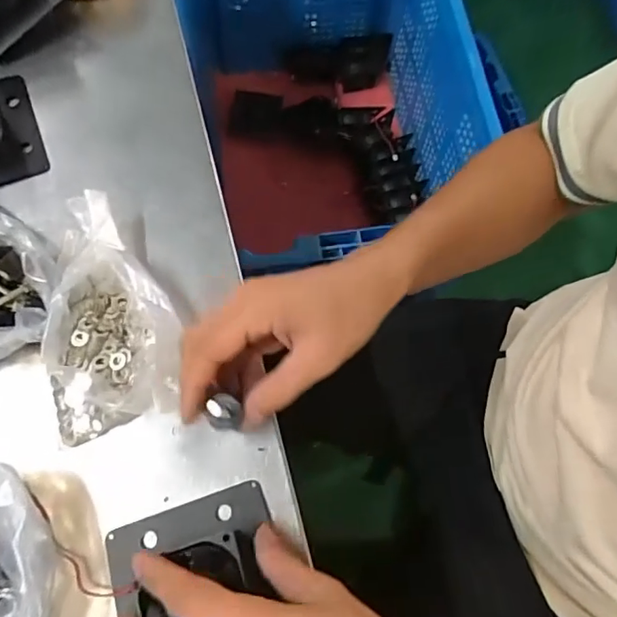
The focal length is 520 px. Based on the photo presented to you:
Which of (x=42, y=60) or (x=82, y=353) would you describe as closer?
(x=82, y=353)

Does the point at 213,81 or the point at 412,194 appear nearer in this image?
the point at 412,194

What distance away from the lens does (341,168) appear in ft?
2.950

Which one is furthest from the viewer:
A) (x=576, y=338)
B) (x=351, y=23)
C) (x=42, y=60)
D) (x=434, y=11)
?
(x=351, y=23)

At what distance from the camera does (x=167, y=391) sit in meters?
0.321

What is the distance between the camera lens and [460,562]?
1.874ft

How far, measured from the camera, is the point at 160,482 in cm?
33.4

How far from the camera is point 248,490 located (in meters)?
0.331

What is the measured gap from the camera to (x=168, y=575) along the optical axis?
26.5 cm

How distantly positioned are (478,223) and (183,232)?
0.217 metres

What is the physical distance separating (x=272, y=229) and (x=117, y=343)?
582 mm

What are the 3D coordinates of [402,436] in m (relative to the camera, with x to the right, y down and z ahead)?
(0.099, 0.135, 0.547)

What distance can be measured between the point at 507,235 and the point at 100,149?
0.325 meters

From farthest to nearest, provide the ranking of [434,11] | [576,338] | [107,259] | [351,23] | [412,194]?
[351,23] → [412,194] → [434,11] → [576,338] → [107,259]

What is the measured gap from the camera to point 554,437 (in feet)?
1.359

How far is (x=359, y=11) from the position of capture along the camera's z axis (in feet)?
3.025

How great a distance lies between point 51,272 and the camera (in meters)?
0.346

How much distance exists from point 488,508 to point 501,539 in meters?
0.032

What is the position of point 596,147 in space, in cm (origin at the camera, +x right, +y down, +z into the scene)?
(19.5, -11.0, 35.3)

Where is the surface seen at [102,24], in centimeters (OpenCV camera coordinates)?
(-18.7, -25.9, 47.3)

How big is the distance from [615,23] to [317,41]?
97.7 centimetres

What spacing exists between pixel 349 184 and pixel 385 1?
329mm

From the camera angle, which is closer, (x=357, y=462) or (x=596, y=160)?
(x=596, y=160)
